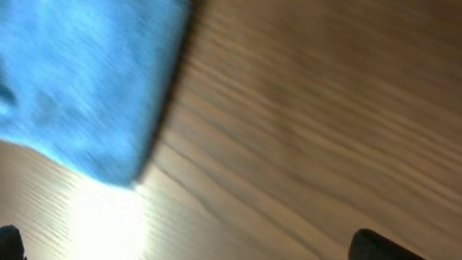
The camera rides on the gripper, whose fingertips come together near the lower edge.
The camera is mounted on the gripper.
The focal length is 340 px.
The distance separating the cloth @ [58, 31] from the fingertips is one hundred sixty-eight millimetres.
